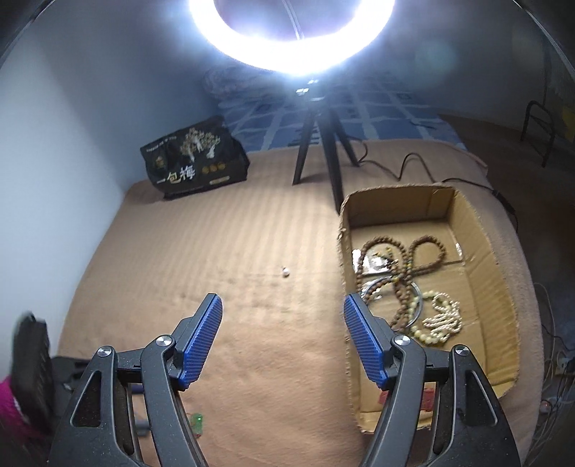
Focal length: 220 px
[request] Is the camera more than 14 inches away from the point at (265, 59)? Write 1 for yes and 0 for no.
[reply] 0
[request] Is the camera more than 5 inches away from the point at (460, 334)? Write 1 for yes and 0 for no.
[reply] 1
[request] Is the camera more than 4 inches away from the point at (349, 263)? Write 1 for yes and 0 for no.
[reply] 1
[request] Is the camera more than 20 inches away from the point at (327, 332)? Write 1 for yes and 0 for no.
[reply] 0
